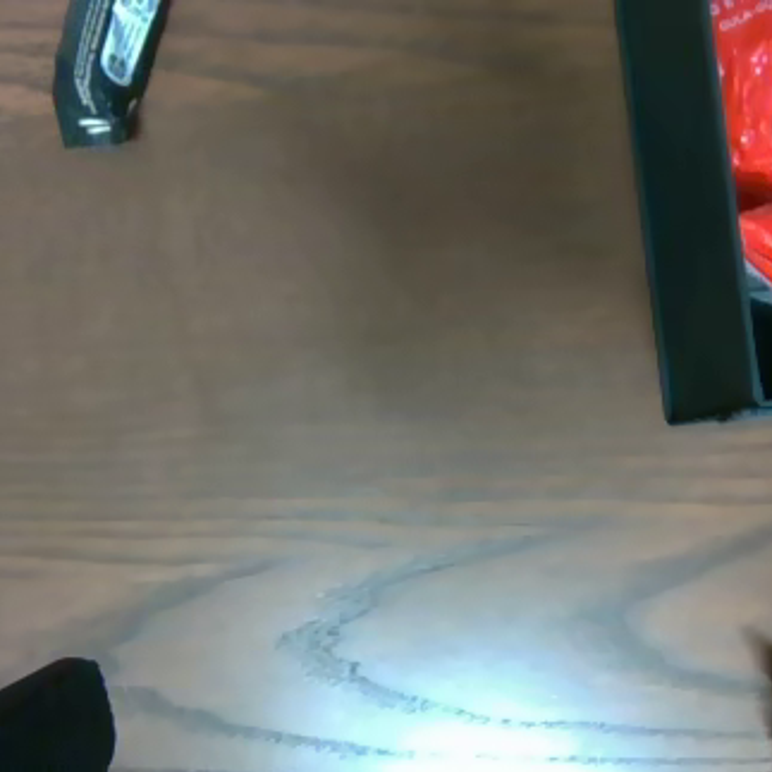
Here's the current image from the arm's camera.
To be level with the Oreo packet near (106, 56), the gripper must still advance 24.1cm.
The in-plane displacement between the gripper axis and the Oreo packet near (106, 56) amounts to 12.8cm to the left and 7.2cm up.
